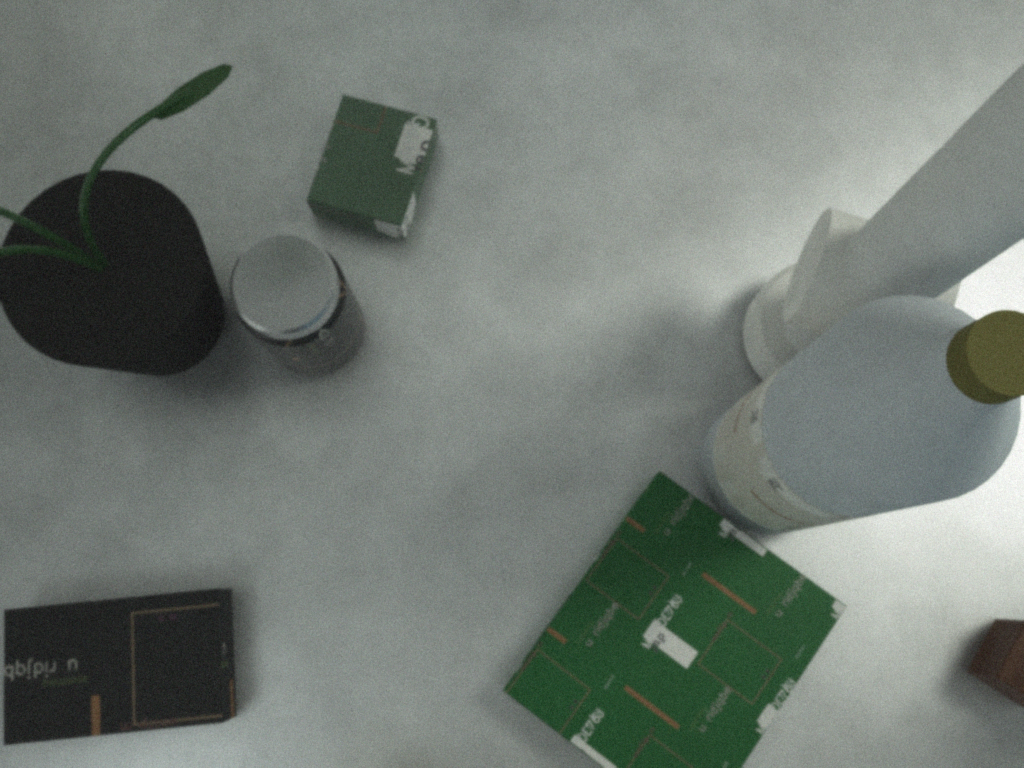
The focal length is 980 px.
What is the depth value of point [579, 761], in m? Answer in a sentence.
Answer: The depth is 0.599 m.
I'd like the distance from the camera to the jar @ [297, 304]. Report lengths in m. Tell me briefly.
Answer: Somewhere near 0.547 m.
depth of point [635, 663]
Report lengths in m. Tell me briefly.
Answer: Somewhere near 0.585 m.
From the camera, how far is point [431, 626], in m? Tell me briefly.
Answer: Somewhere near 0.614 m.
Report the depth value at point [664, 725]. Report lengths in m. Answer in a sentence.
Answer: Its depth is about 0.577 m.
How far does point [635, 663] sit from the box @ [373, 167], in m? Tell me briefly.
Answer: approx 0.355 m
